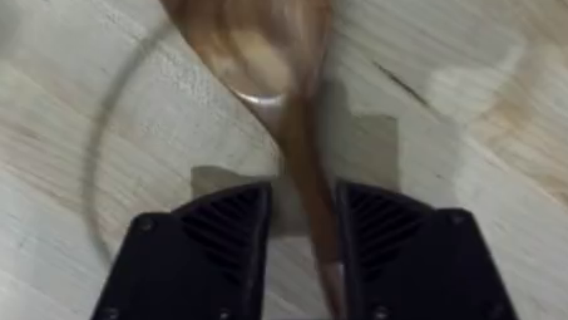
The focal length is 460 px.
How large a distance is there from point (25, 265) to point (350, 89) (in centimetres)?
17.5

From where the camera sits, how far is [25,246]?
0.221 meters

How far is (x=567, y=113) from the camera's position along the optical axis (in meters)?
0.198

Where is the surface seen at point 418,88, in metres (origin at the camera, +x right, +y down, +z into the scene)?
(0.058, -0.031, 0.197)

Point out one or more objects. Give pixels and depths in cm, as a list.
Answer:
- spoon [252, 21]: 18.1 cm

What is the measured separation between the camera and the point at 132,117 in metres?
0.204

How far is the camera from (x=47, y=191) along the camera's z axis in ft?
0.702

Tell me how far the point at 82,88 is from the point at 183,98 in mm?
44

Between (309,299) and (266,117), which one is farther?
(309,299)

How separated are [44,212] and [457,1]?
20.6cm

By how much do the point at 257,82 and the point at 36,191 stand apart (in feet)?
0.381

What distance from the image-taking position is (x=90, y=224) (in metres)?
0.217

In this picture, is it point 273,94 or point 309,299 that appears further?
point 309,299

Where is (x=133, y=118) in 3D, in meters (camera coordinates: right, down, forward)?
(-0.066, -0.018, 0.204)

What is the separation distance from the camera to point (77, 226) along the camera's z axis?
0.218 meters

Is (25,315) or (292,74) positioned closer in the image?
(292,74)

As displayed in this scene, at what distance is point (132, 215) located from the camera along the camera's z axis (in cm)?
21.6

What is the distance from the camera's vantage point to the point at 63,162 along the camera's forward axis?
210 mm
